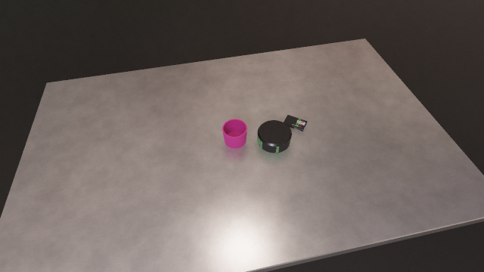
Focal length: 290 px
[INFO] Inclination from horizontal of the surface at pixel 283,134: 0 degrees
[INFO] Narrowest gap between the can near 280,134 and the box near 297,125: 1.7 cm
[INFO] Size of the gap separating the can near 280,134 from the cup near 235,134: 2.6 cm
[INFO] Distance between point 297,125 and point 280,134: 8.2 cm
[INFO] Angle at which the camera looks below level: 51 degrees
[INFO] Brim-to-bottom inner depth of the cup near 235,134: 4.2 cm
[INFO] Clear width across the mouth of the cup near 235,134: 5.5 cm
